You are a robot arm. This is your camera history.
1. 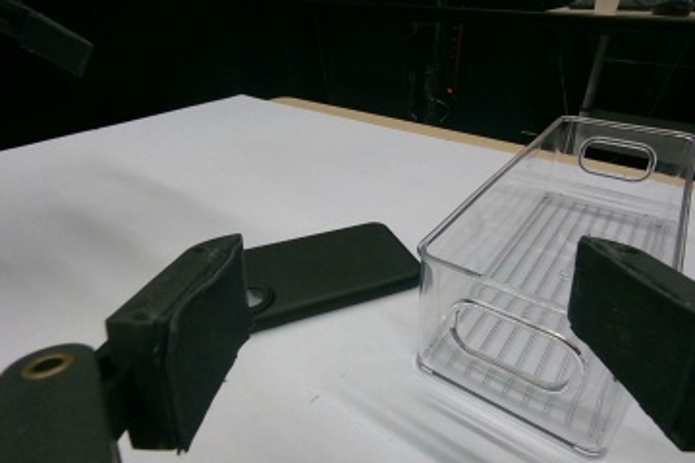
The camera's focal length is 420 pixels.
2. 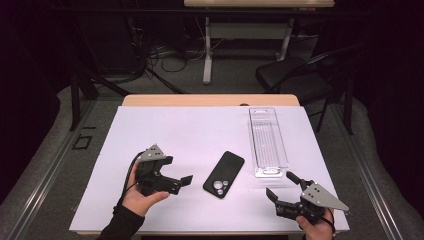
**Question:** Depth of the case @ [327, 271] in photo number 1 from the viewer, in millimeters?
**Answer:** 277

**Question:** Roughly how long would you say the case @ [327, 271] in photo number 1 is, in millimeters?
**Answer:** 105

